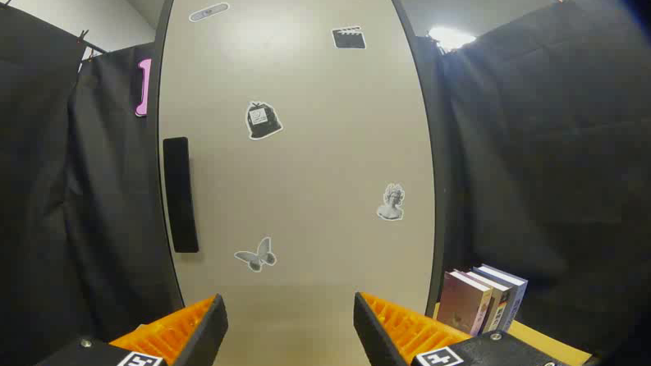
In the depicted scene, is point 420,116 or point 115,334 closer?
point 420,116

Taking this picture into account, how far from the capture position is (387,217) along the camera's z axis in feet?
1.088

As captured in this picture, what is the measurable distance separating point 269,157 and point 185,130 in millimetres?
115

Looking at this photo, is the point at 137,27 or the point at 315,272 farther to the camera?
the point at 137,27

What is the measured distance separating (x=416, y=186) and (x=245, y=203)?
0.216 metres

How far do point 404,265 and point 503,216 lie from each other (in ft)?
2.764

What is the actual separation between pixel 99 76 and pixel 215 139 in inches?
46.06

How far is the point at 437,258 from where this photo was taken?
346 mm

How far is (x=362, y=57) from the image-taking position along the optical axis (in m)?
0.322

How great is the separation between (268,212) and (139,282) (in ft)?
2.799

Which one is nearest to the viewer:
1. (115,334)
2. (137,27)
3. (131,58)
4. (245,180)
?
(245,180)

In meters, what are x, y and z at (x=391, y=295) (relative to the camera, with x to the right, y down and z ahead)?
(0.096, 0.178, 0.340)

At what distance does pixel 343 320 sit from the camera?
13.08 inches

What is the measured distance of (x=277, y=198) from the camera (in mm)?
312

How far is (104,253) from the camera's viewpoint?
0.743 m

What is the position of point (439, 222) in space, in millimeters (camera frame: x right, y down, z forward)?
(157, 61, 343)

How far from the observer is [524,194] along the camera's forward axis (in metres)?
0.833

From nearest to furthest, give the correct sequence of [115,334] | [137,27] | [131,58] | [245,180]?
1. [245,180]
2. [115,334]
3. [131,58]
4. [137,27]

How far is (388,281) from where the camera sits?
1.106 feet

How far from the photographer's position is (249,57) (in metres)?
0.303

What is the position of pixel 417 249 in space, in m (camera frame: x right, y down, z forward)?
(0.126, 0.102, 0.340)

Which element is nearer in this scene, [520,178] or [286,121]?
[286,121]

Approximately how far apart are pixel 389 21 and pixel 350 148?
23.9 cm
